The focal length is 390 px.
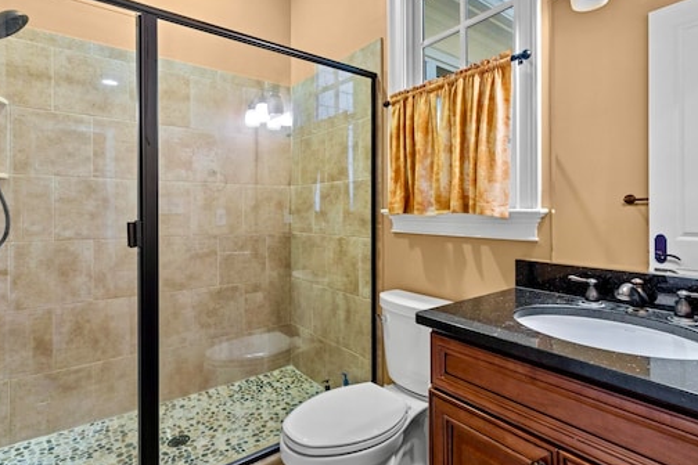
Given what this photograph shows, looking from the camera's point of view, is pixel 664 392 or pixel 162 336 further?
pixel 162 336

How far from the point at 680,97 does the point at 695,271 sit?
465mm

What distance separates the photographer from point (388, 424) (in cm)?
129

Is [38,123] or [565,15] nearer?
[565,15]

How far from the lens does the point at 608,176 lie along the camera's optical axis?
1165mm

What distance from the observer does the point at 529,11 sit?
4.33 feet

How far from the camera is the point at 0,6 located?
1.58 metres

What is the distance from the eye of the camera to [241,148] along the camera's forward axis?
2.25m

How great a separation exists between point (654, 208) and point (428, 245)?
2.79 feet

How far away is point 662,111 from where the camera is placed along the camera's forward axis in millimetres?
1040

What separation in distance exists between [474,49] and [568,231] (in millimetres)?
870

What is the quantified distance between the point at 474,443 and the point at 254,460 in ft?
3.73

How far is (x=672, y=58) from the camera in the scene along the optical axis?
102cm

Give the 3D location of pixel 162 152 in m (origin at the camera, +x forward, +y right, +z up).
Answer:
(1.91, -0.90, 0.39)

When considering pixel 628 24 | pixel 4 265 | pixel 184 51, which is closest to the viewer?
pixel 628 24

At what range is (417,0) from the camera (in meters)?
1.85

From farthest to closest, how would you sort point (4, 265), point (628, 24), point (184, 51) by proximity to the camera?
point (184, 51), point (4, 265), point (628, 24)

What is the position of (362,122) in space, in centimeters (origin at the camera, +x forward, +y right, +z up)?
(203, 7, 58)

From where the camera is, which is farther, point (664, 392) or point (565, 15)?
point (565, 15)

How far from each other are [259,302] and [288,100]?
1250 mm

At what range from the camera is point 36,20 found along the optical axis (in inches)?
67.3

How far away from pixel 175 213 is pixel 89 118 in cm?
58

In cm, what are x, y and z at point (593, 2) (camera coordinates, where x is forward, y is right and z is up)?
(117, 76, 72)
